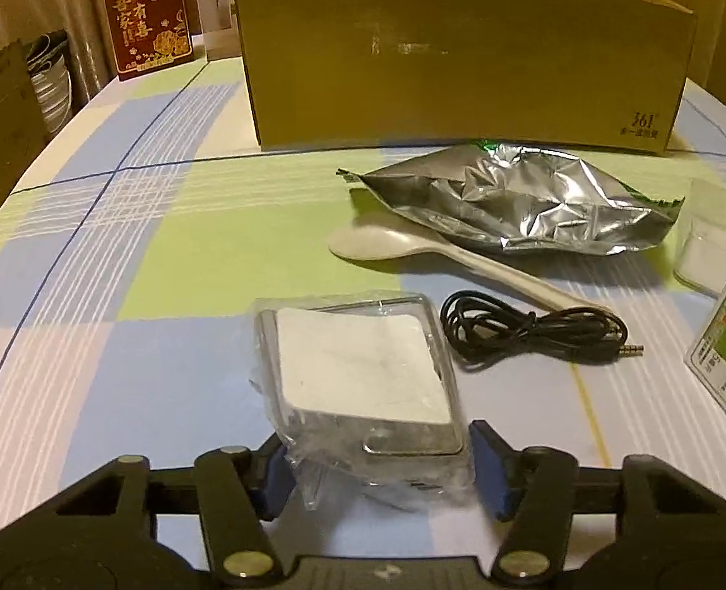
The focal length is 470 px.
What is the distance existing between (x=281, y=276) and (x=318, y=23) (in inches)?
6.90

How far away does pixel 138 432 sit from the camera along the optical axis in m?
0.175

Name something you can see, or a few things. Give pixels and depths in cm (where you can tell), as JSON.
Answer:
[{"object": "white spoon", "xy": [384, 244], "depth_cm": 23.5}, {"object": "big cardboard box", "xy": [463, 49], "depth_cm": 28.6}, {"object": "black audio cable", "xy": [523, 333]}, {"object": "table", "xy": [81, 305], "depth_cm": 23.5}, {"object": "crinkly foil bag", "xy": [517, 207], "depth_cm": 22.7}, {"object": "clear plastic bag", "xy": [362, 384]}]

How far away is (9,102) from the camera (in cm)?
90.5

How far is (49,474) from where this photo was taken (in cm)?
15.9

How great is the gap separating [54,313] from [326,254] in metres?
0.164

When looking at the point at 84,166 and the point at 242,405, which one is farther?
the point at 84,166

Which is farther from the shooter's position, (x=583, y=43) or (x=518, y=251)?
(x=583, y=43)

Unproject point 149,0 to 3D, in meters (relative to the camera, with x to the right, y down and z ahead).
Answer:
(-0.271, -0.368, 0.459)

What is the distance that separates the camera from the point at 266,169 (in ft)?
1.069

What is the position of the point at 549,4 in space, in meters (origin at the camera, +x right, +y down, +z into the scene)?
(0.121, -0.197, 0.254)

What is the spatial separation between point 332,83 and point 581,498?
11.90 inches

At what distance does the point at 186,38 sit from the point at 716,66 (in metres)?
0.988

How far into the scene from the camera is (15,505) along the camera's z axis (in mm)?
147

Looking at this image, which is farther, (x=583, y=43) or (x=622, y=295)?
(x=583, y=43)

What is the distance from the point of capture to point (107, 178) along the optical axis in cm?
34.1

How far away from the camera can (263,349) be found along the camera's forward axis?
0.147 meters

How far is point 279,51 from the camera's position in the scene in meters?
0.290
